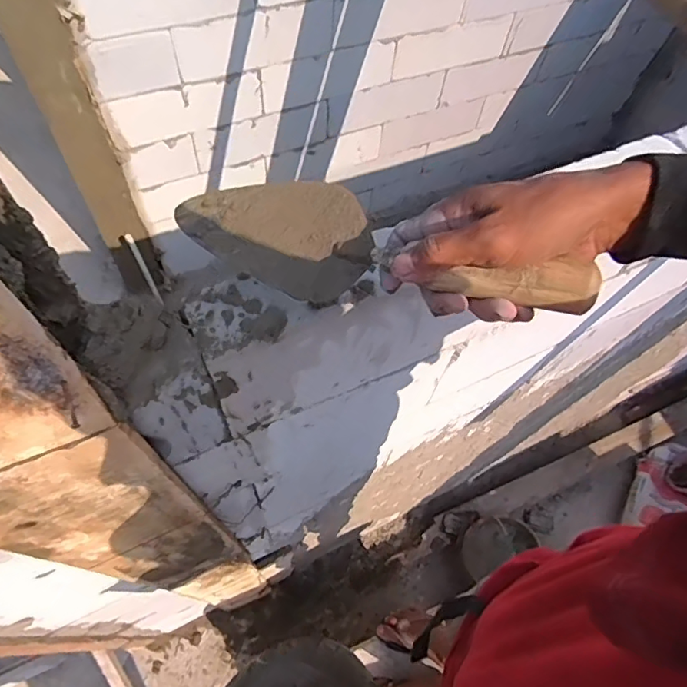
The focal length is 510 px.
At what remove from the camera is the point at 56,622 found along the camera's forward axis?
944 mm

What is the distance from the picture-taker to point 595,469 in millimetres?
2112

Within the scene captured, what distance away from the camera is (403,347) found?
2.007 ft

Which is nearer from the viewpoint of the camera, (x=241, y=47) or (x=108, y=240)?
(x=241, y=47)

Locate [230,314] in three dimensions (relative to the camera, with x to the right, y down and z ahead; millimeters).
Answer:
(-101, -26, 459)

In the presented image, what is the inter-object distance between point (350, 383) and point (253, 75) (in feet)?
5.461

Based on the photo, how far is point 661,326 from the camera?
1.200m

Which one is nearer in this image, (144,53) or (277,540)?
(277,540)

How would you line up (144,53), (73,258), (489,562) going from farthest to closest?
(73,258) > (489,562) > (144,53)

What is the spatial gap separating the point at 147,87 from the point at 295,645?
1765mm

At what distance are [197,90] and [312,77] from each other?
0.450 metres

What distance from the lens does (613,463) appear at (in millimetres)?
2121

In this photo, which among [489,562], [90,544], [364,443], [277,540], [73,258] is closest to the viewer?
[90,544]

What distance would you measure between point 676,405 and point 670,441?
0.172 meters

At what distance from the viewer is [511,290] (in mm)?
325

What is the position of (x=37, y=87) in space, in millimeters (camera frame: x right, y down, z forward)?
(-946, -790, 1587)

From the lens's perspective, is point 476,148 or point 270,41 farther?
point 476,148

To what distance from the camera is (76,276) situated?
258.5 cm

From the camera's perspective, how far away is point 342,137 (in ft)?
7.481

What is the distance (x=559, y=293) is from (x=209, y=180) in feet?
6.631

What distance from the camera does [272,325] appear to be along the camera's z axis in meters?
0.452

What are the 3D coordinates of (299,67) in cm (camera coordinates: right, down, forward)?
(-16.7, -104.1, 193.5)

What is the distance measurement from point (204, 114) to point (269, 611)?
5.955 feet
